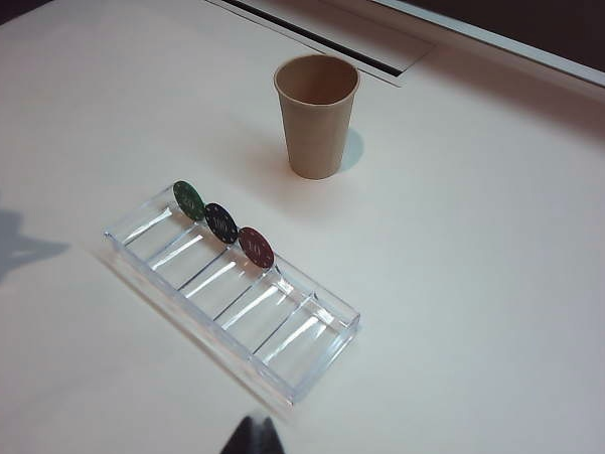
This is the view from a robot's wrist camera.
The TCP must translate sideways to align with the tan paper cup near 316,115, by 16 mm to the right.
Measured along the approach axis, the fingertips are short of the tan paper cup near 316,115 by 311 mm.
